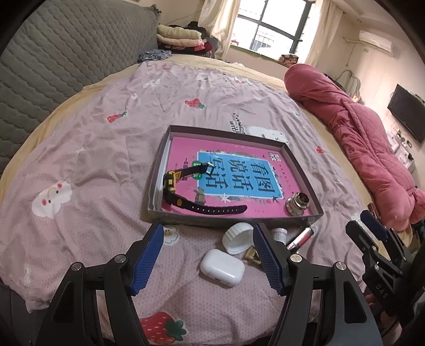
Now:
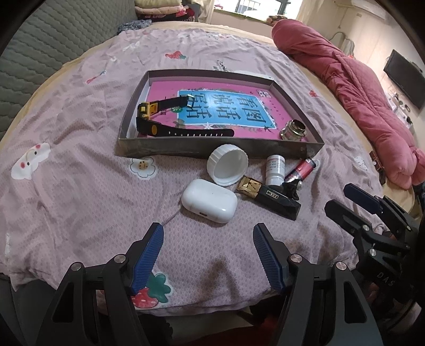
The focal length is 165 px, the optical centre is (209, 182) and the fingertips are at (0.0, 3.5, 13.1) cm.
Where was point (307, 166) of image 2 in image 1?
[306, 235]
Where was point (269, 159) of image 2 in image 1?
[274, 231]
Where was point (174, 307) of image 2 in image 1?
[186, 344]
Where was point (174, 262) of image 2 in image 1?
[191, 313]
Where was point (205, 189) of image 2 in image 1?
[220, 260]
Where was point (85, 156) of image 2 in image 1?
[112, 213]
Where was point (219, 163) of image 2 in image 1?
[234, 239]
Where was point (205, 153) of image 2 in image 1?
[221, 226]
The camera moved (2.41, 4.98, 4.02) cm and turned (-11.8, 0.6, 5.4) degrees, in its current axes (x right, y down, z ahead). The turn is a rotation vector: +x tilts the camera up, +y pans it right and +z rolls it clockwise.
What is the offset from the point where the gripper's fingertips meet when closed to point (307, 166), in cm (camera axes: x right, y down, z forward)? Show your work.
In image 1: (306, 235)
Lens distortion: too large to triangulate
Depth by eye ≈ 22.7 cm
Right of the camera ≈ 15.5 cm
Down from the camera ≈ -2.6 cm
From the fingertips = (right, down, depth) - fingertips = (15.5, -2.6, 22.7) - (0.0, 3.5, 13.1) = (15.5, -6.1, 9.6) cm
Is that point where the fingertips would close? no
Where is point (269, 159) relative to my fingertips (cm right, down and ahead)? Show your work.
In image 1: (274, 231)
Lens distortion: too large to triangulate
Depth by eye ≈ 21.4 cm
Right of the camera ≈ 8.2 cm
Down from the camera ≈ -3.2 cm
From the fingertips = (right, down, depth) - fingertips = (8.2, -3.2, 21.4) - (0.0, 3.5, 13.1) = (8.2, -6.7, 8.3) cm
Is that point where the fingertips would close? no
